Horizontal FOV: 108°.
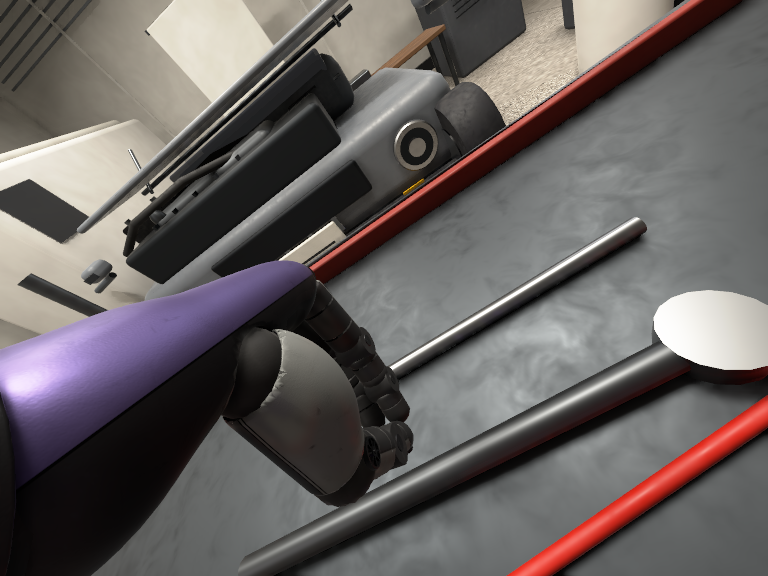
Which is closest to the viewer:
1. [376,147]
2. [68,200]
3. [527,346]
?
[527,346]

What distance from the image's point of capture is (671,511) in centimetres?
24.8

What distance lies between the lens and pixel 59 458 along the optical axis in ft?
0.198

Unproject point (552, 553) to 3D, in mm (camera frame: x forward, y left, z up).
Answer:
(260, -156, -247)

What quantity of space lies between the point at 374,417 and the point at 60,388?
233 millimetres

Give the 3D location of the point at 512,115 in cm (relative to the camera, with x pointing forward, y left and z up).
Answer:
(254.7, -116.7, 156.6)

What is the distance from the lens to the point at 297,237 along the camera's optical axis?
7.103 ft

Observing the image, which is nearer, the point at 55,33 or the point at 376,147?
the point at 376,147

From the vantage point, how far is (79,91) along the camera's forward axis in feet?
14.340

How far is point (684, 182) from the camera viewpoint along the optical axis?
1.382 ft

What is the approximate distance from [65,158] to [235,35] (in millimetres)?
2635

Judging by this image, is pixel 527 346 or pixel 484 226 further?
pixel 484 226

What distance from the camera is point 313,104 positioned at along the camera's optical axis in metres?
1.788

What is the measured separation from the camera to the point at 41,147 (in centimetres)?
289.7

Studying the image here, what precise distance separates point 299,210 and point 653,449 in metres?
2.099

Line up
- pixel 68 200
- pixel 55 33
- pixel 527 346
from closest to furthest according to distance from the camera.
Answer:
1. pixel 527 346
2. pixel 68 200
3. pixel 55 33

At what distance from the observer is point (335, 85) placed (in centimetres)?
235.1

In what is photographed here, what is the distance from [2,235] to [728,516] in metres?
3.939

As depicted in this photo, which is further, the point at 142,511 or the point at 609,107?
the point at 609,107

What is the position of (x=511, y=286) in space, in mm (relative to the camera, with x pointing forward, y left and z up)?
(473, -215, 3)

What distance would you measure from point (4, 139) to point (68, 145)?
7.017 ft

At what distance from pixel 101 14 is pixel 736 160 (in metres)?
6.792

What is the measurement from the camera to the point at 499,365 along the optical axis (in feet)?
1.328
